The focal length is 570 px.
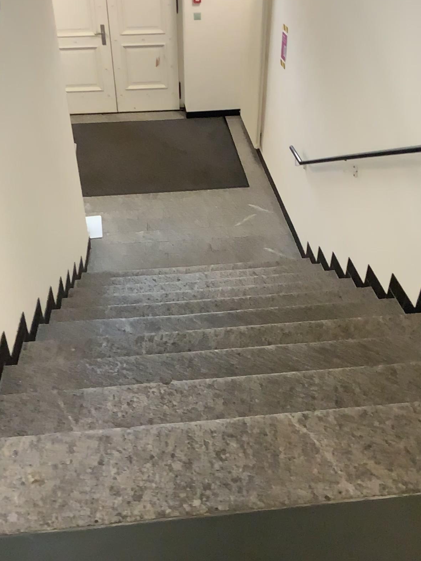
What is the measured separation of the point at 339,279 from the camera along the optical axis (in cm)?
402

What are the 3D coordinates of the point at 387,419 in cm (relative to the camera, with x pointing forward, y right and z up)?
(178, 54, -42)

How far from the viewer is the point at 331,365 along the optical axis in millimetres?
2234

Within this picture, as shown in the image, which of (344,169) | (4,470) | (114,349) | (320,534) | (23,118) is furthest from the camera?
(344,169)

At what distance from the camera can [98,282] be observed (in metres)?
4.23

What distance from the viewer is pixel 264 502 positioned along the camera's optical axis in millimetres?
1516

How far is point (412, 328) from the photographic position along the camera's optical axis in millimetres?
2673

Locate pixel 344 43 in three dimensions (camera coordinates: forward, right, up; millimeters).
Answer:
(3615, 869, 1529)

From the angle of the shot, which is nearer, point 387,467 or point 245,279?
point 387,467

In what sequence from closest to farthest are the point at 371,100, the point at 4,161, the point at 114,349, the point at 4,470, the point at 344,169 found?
the point at 4,470 < the point at 4,161 < the point at 114,349 < the point at 371,100 < the point at 344,169

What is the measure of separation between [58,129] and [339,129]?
1886mm

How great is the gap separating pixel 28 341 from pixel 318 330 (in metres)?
1.36

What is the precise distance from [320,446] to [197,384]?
0.60 meters

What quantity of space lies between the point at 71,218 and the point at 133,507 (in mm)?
2718

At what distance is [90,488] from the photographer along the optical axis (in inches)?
60.8

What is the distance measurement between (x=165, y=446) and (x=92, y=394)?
49 cm

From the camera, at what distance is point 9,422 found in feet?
6.13

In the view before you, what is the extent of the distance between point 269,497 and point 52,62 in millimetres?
3111

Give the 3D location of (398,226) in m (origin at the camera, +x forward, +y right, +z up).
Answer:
(3.03, 1.00, 0.29)

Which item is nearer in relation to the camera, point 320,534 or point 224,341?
point 320,534

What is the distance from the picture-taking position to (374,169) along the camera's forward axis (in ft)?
10.9

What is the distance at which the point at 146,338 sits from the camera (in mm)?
2734

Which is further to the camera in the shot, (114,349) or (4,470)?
(114,349)
